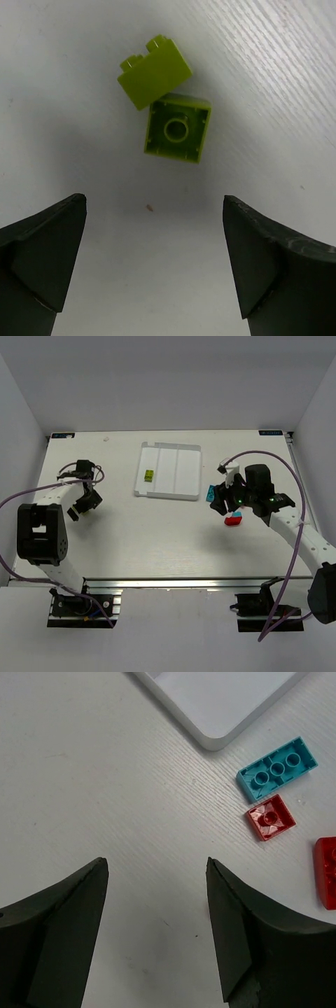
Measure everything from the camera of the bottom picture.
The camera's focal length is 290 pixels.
Exercise: find the lateral displacement from the fingertips to the small red lego at (270, 816). Measure in mm. Leave out the unit. Positive means right.
+100
How far forward until the jaws are level with the small red lego at (270, 816) in mm? Leave out the unit.
102
tcp to the cyan lego at (278, 770) along the approach axis, how far
Measure in mm. Leave out the unit.
135
how much do we shift the wrist sideways to center the fingers on the cyan lego at (278, 770)
Measure in mm. Leave out the unit. Positive means right.
+107
